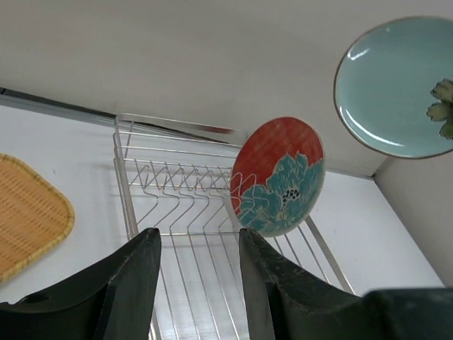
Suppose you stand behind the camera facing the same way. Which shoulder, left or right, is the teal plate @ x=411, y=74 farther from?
left
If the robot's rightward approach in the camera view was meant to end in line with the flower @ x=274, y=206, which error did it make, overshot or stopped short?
stopped short
